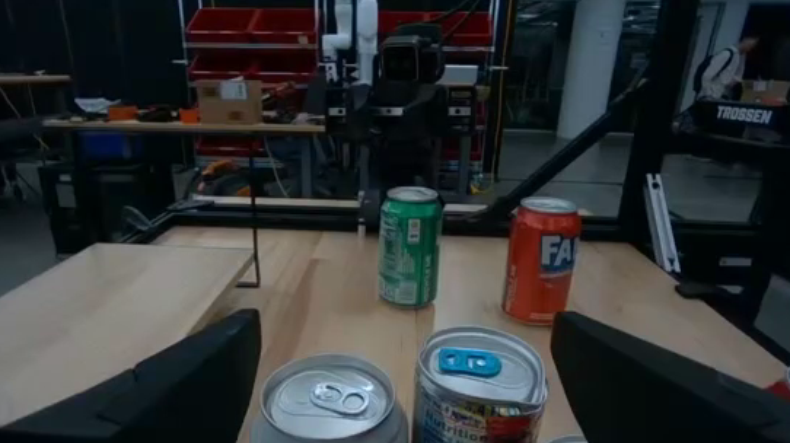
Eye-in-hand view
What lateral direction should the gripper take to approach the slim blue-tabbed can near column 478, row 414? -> Right
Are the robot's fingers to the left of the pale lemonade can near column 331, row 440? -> No
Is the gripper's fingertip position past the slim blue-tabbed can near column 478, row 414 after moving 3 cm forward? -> No
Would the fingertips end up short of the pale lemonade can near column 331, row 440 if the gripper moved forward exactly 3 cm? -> Yes
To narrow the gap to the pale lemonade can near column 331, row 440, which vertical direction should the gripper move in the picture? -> Down
